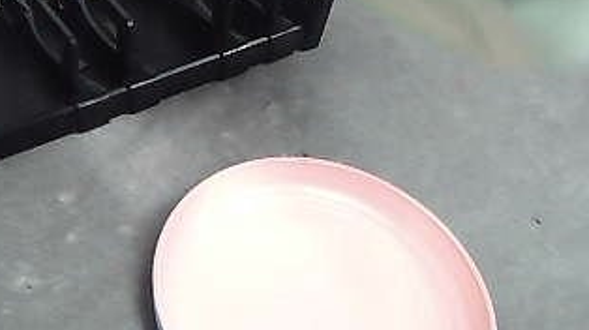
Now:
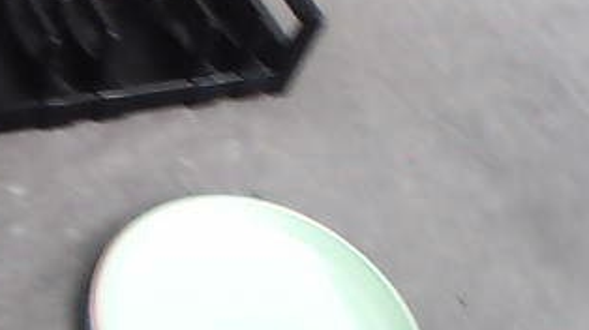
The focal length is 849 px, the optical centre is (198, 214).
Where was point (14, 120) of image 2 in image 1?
[49, 130]
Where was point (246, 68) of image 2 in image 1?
[272, 28]
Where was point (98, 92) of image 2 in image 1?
[128, 84]
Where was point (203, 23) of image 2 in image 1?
out of view
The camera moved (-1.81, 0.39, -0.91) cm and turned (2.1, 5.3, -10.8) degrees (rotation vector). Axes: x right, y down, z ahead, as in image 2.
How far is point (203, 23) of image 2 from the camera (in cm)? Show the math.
Same point in image 1: out of view, so can't triangulate
Depth ≈ 59.7 cm
